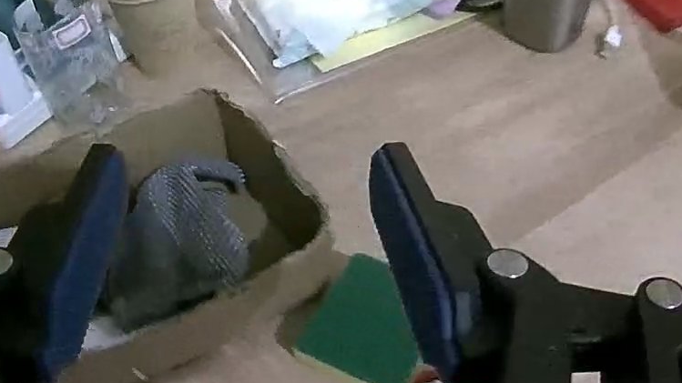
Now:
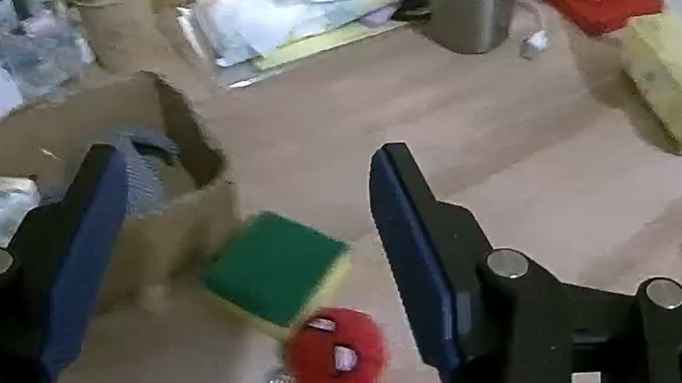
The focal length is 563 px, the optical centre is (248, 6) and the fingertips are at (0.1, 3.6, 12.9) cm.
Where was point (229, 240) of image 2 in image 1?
[320, 290]
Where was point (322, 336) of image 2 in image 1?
out of view
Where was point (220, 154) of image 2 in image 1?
[314, 200]
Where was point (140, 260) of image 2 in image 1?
[216, 314]
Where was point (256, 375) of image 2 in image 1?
out of view
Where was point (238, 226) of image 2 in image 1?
[329, 273]
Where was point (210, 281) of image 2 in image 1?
[301, 338]
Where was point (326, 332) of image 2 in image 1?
out of view
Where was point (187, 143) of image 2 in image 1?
[257, 171]
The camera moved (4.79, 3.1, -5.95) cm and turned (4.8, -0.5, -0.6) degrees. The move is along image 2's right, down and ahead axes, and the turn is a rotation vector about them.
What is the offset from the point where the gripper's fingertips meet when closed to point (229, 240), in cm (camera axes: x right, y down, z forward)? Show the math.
Same point in image 1: (320, 290)
Lens distortion: too large to triangulate
Depth ≈ 31.6 cm
Right of the camera ≈ -1.2 cm
Down from the camera ≈ 14.0 cm
From the fingertips = (right, down, depth) - fingertips = (-1.2, 14.0, 31.6) - (0.1, 3.6, 12.9) = (-1.3, 10.4, 18.7) cm
Between the fingers? no
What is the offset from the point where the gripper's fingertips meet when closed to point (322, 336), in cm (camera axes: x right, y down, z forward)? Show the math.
Same point in image 1: out of view, so can't triangulate
Depth ≈ 23.4 cm
Right of the camera ≈ 3.6 cm
Down from the camera ≈ 15.8 cm
From the fingertips = (right, down, depth) - fingertips = (3.6, 15.8, 23.4) - (0.1, 3.6, 12.9) = (3.5, 12.2, 10.5) cm
Between the fingers? no
